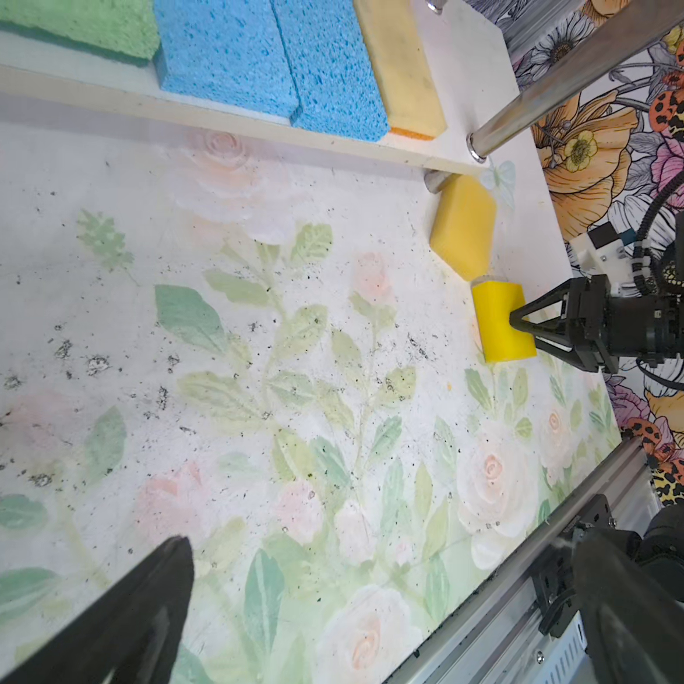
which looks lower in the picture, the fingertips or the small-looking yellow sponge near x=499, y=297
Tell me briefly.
In the picture, the fingertips appear lower than the small-looking yellow sponge near x=499, y=297.
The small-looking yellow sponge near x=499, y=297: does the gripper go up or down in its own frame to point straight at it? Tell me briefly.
It's down.
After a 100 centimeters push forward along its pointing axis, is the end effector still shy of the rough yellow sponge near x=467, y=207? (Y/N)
N
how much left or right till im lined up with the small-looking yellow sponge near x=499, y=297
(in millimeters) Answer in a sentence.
The lateral shift required before the jaws line up with the small-looking yellow sponge near x=499, y=297 is 134 millimeters right.
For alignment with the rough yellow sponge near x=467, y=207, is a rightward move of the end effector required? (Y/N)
Y
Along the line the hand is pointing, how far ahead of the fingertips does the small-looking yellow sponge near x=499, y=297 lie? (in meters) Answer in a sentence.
The approach depth from the fingertips to the small-looking yellow sponge near x=499, y=297 is about 0.357 meters.
